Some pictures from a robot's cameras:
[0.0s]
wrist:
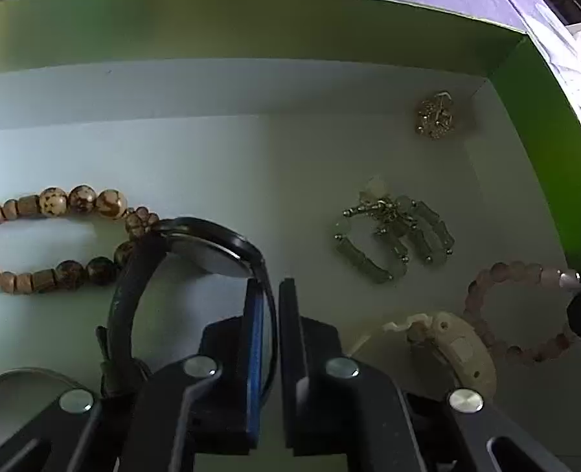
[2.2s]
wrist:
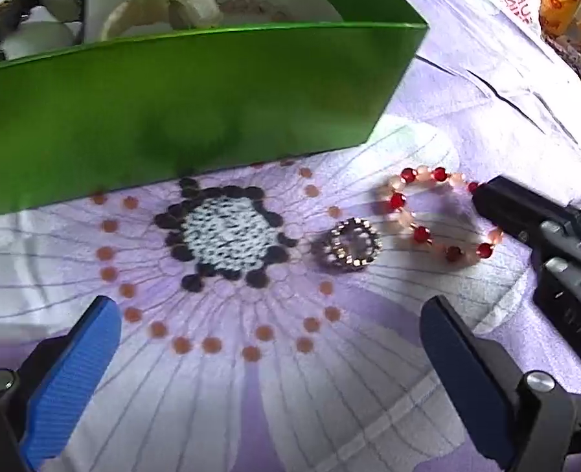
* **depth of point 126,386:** 0.121 m
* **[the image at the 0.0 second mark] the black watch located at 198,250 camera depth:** 0.121 m
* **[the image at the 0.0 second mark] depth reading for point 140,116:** 0.155 m
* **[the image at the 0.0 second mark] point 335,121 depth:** 0.183 m
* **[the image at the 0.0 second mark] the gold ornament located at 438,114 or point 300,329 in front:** point 300,329
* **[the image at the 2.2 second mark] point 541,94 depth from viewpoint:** 0.272 m
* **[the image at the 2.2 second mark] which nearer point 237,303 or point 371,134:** point 237,303
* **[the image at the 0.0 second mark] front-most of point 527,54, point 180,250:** point 180,250
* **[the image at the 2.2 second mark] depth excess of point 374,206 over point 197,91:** 0.059 m
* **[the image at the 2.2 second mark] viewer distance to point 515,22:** 0.336 m
